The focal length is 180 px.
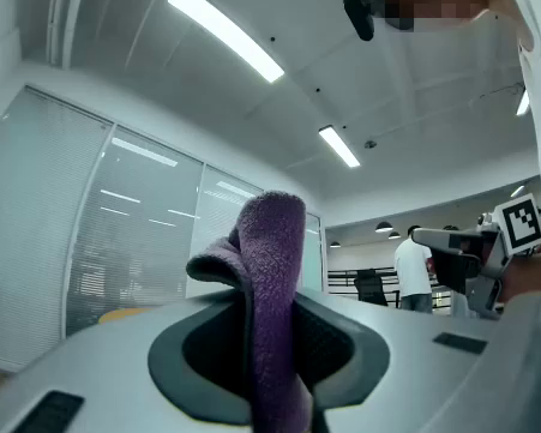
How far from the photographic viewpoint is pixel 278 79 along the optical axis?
218.2cm

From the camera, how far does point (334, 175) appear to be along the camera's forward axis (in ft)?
14.71

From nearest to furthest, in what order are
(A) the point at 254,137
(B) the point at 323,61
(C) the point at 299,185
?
1. (B) the point at 323,61
2. (A) the point at 254,137
3. (C) the point at 299,185

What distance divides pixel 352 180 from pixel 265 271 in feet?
15.25

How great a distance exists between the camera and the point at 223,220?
221.9cm

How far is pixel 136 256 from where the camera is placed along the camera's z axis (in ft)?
4.58

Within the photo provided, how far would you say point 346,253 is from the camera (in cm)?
608.8

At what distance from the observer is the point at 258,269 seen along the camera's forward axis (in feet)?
0.31

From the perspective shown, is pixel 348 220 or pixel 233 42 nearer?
pixel 233 42

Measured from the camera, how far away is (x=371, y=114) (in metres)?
2.82

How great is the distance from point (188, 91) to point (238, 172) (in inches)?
53.49

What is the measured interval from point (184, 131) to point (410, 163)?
14.652 ft

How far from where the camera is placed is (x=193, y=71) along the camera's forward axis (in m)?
1.97

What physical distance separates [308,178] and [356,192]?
3.927ft

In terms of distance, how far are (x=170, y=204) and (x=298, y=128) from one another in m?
2.58

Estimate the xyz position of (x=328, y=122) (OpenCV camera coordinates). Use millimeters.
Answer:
(1054, -1663, 2928)

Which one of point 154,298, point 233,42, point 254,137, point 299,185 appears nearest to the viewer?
point 233,42

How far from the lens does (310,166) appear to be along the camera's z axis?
423.2 centimetres

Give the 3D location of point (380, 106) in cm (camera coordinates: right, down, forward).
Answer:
(198.5, -190.2, 259.2)

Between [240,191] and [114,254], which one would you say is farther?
[240,191]

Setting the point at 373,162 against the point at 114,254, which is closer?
the point at 114,254

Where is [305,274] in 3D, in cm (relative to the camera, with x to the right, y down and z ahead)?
(67.4, 112.2, 344.8)

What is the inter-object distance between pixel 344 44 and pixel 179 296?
11.838 feet
